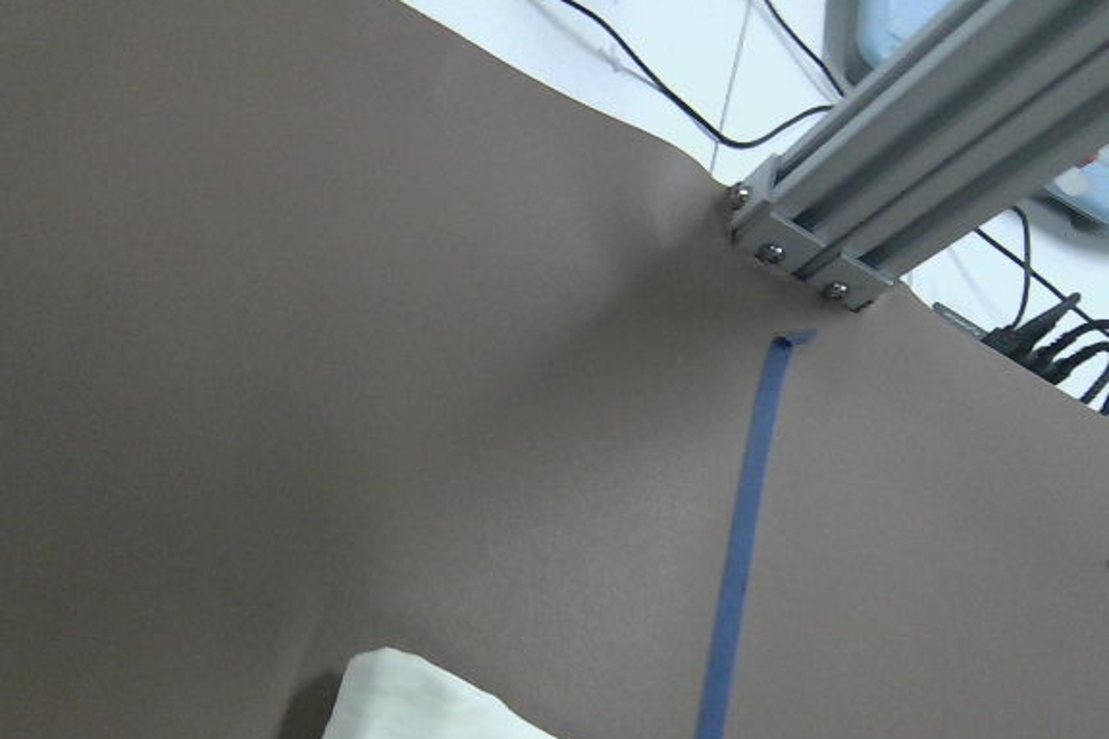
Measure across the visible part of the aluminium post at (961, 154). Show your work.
Real span: about 6.5 cm
Opposite edges: (884, 66), (1008, 208)
Apparent span = sqrt((1008 - 884)^2 + (208 - 66)^2) = 189 px
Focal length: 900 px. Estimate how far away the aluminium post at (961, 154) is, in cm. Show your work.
Distance from the camera = focal length * real span / apparent span = 900 * 6.5 / 189 = 31.0 cm
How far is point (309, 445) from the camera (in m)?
0.26
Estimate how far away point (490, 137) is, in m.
0.33
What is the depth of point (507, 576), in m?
0.27
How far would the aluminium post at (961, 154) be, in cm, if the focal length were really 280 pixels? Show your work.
Distance from the camera = focal length * real span / apparent span = 280 * 6.5 / 189 = 9.6 cm
